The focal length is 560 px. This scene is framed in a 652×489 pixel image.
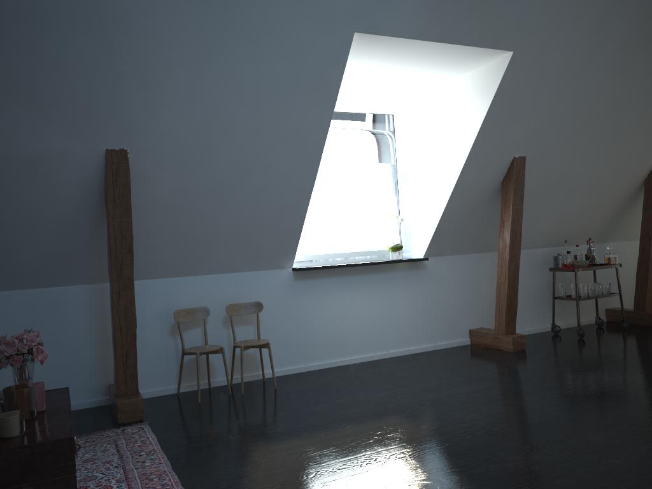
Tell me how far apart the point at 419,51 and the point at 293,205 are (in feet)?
5.10

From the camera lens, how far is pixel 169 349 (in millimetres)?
4647

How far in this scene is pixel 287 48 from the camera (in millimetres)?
3764

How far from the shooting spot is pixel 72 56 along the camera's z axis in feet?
10.8

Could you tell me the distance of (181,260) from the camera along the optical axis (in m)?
4.59

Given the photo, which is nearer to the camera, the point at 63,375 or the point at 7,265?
the point at 7,265

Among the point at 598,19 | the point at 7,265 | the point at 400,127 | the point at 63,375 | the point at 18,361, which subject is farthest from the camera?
the point at 400,127

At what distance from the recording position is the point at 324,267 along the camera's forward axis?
5.15m

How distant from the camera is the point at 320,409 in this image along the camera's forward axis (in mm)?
3948

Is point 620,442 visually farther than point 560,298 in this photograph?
No

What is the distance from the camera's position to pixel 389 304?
5574 mm

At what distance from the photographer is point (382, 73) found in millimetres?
4860

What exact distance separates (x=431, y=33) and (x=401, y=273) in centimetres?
239

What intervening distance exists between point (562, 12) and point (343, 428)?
11.7ft

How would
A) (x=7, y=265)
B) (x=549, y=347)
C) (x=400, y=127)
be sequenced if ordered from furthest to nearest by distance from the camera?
(x=400, y=127), (x=549, y=347), (x=7, y=265)

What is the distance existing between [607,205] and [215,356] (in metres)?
4.65

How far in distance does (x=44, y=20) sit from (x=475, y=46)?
2.97m

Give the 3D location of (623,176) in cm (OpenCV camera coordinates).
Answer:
(324, -75, 615)

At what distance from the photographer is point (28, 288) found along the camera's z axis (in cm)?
421

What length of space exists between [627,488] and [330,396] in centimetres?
221

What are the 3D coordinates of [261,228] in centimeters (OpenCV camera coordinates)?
(-54, -13, 469)

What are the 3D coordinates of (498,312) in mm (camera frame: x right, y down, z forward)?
(1711, 671, 5589)

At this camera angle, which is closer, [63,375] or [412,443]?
[412,443]
